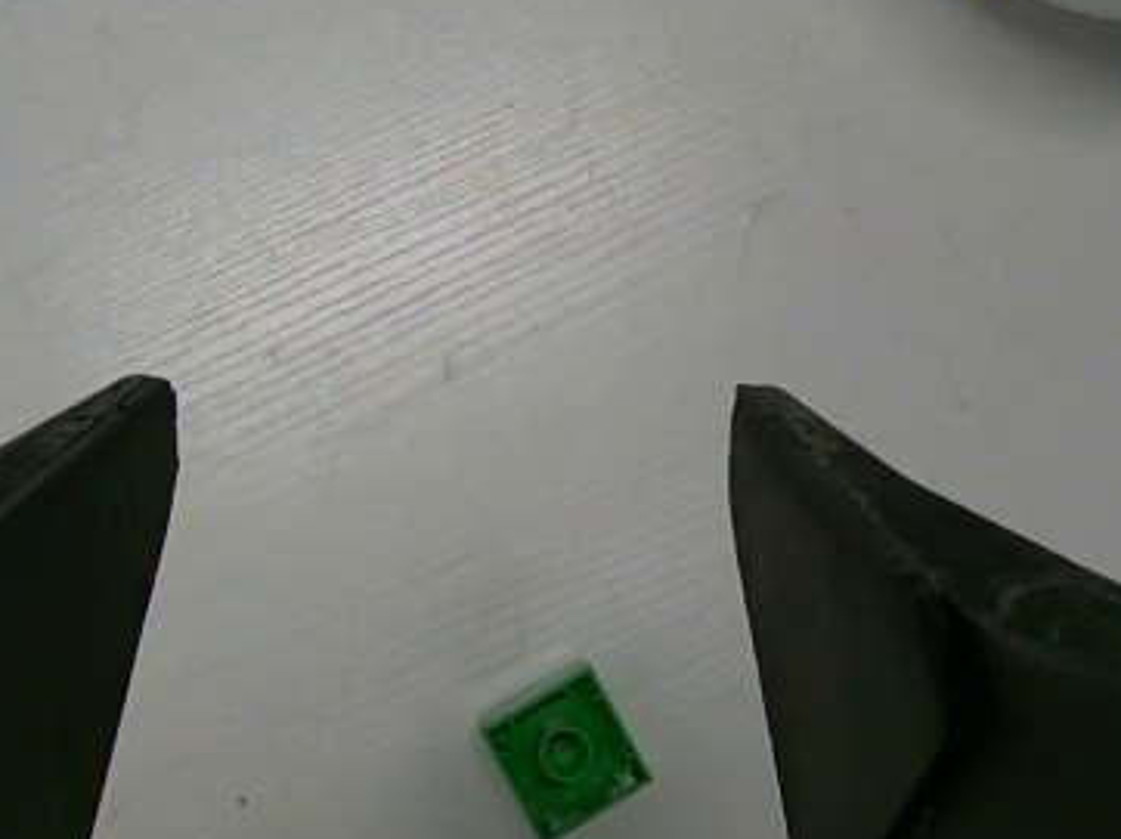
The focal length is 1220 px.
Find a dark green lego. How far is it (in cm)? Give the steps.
Location: (565, 753)
Endpoints: (529, 691), (598, 812)
Apparent span = √((598 - 529)² + (812 - 691)²) = 139 px
Real span ≈ 3.4 cm
Distance from the camera = focal length × real span / apparent span = 1220 × 3.4 / 139 = 29.8 cm
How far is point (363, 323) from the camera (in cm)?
33.9
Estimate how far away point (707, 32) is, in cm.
36.0
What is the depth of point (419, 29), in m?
0.356
